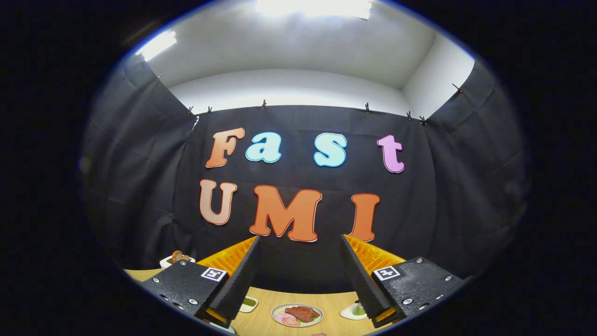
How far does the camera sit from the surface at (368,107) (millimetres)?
948 millimeters
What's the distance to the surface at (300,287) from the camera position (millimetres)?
609 millimeters
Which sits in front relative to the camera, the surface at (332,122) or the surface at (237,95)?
The surface at (332,122)
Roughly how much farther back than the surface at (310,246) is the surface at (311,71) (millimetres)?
758 millimeters
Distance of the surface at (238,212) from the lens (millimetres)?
764 millimeters
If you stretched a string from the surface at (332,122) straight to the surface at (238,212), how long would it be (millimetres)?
832 millimeters
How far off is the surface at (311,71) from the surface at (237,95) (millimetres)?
939 millimeters
